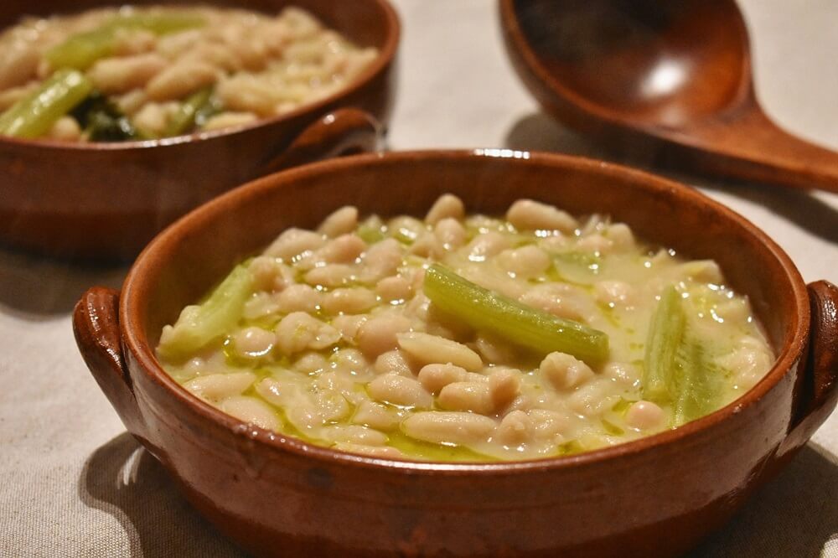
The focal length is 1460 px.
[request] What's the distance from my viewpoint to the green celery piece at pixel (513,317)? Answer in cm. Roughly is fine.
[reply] I'd estimate 34 cm.
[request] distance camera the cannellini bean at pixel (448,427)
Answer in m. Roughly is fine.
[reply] It's 0.31 m away.
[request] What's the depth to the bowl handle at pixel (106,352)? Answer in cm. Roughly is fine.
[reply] It's roughly 32 cm from the lens.
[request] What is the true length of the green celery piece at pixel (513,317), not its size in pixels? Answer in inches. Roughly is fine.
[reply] That's around 2 in.
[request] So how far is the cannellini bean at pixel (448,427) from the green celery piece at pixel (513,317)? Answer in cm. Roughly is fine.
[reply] 4 cm
